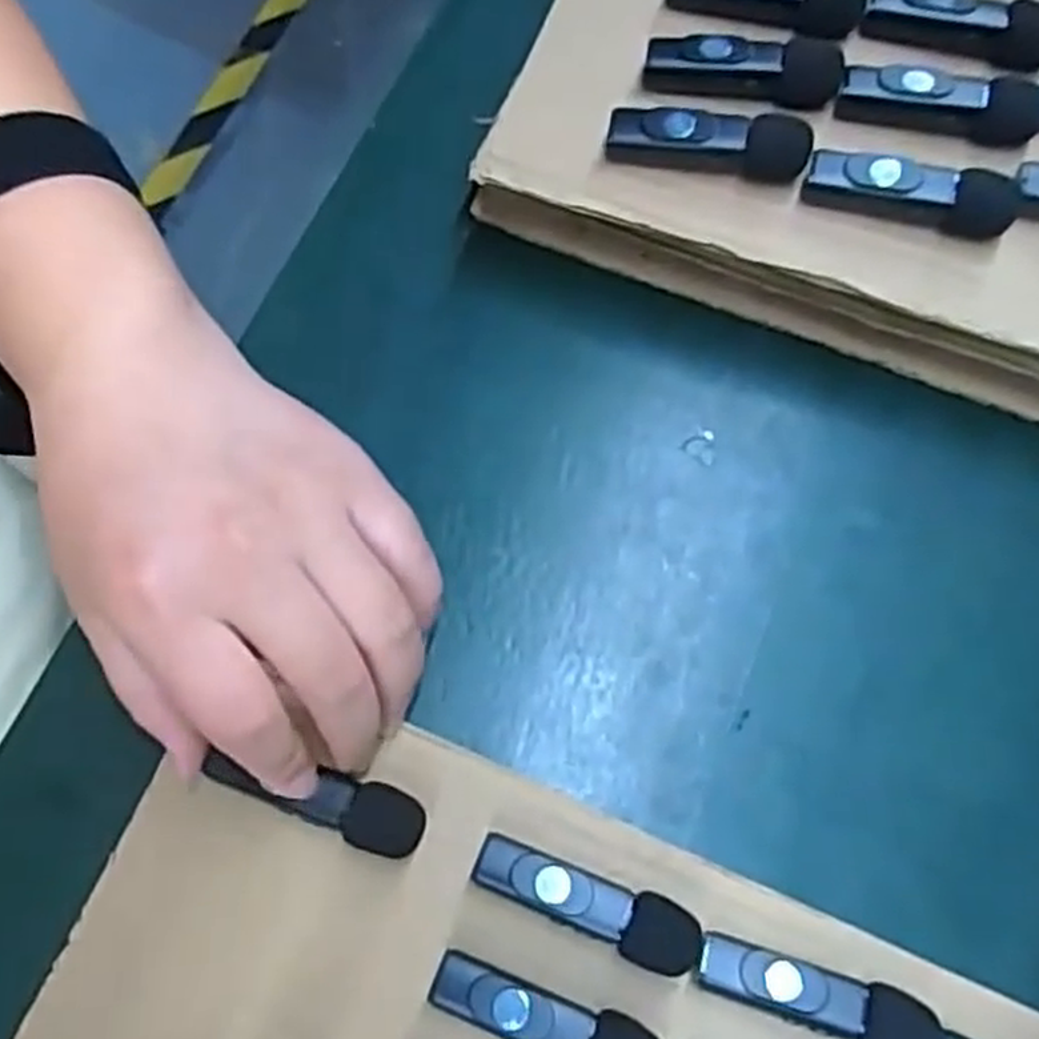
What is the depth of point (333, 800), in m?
0.284
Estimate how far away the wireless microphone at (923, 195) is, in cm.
31.2
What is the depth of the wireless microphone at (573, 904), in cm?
28.1
